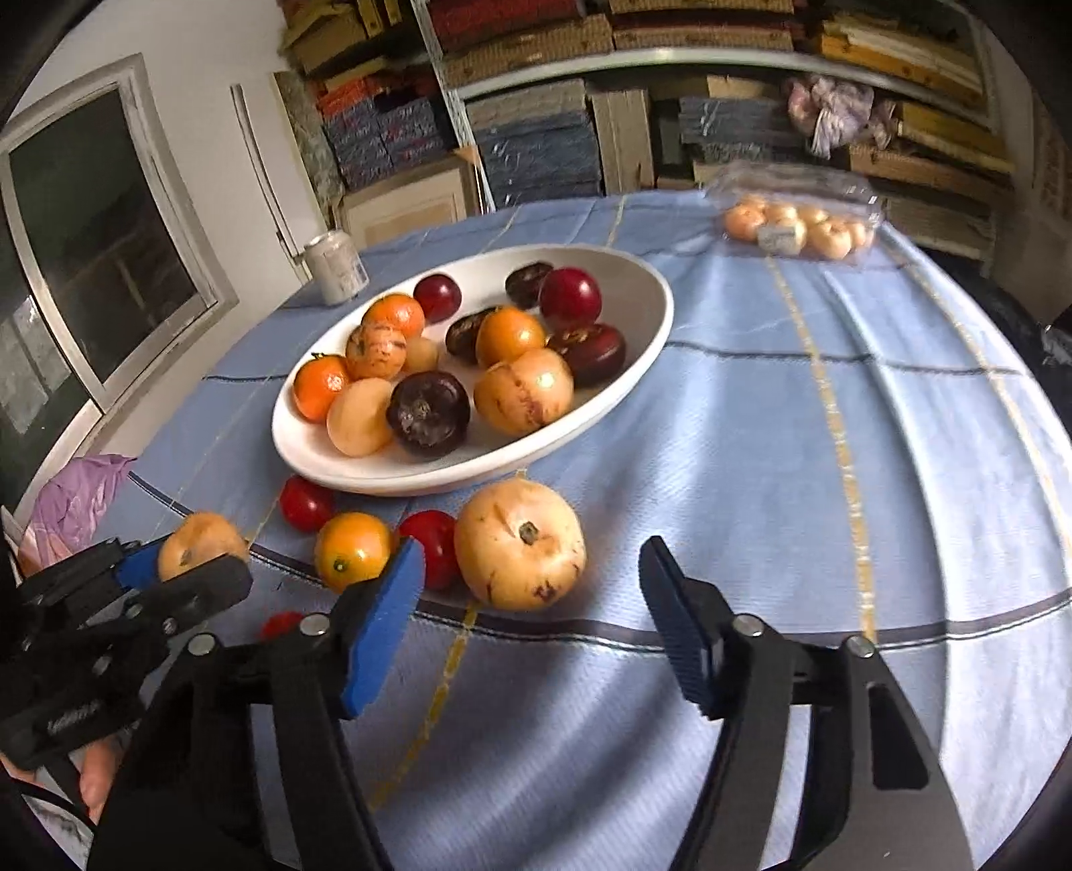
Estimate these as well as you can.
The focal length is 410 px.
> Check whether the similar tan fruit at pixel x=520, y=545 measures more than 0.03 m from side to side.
yes
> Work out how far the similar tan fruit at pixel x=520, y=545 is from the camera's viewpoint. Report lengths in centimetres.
It's about 12.9 cm away.
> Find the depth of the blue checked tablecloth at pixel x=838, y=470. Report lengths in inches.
About 5.8 in from the camera.
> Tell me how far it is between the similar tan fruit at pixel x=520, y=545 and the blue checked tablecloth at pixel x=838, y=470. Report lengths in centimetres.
The distance is about 14.5 cm.
